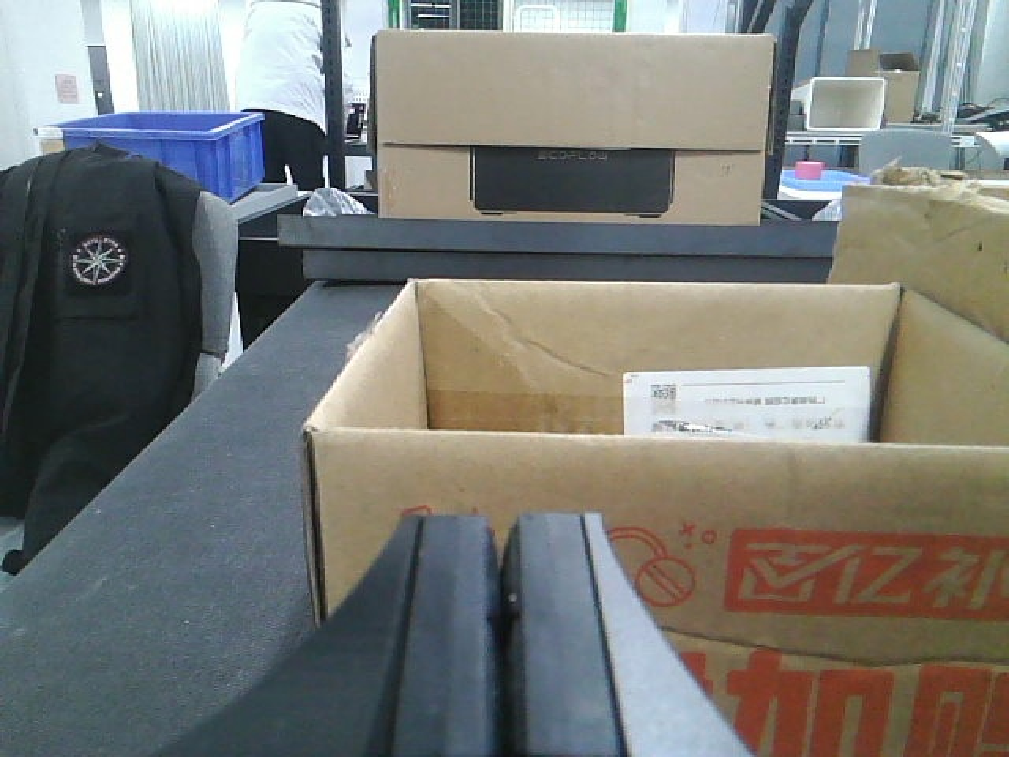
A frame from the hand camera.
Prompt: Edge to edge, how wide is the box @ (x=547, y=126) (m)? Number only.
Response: 0.214

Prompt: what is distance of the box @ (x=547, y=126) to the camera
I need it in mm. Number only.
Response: 923

